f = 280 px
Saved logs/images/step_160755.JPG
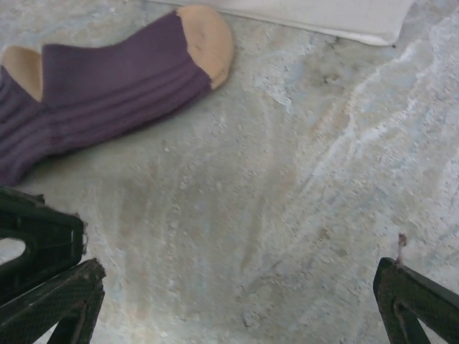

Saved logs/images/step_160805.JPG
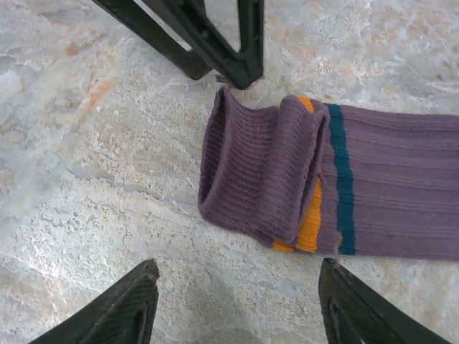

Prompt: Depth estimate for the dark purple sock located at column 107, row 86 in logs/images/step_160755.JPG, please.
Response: 20.1 cm.

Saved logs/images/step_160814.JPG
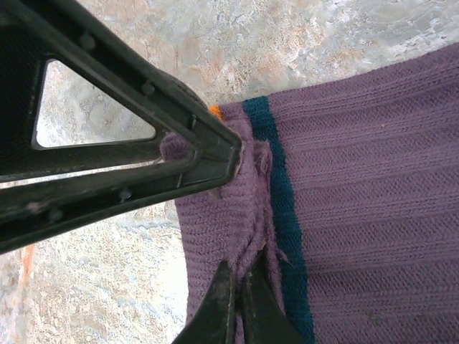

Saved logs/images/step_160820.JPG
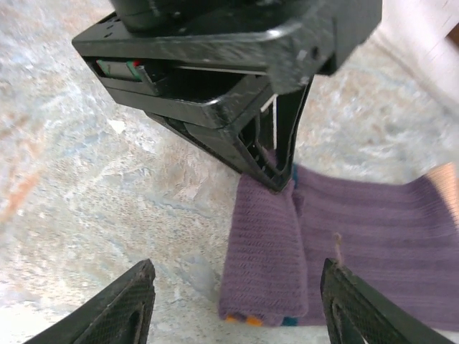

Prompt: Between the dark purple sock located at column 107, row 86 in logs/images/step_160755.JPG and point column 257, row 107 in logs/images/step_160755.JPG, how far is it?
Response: 10.9 cm.

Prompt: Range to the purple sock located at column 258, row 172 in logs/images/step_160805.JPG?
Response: 13.8 cm.

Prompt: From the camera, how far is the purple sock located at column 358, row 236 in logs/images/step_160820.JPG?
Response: 17.7 cm.

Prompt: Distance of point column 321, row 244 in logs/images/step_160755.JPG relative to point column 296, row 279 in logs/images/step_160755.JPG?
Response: 2.4 cm.

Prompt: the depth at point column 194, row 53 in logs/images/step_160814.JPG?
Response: 14.2 cm.

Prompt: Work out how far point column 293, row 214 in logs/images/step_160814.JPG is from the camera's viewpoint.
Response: 10.3 cm.

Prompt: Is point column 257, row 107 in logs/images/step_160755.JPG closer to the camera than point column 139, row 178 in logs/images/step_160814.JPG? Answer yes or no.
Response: No.

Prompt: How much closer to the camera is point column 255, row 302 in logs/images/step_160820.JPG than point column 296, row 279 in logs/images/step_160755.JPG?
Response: 3.1 cm.

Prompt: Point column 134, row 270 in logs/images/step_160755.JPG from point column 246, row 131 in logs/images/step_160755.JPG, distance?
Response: 11.2 cm.

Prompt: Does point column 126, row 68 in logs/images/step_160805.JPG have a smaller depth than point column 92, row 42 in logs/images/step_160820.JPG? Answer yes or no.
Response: No.

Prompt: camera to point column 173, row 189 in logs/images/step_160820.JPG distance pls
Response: 17.3 cm.

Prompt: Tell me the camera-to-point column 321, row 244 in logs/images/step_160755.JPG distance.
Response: 15.9 cm.

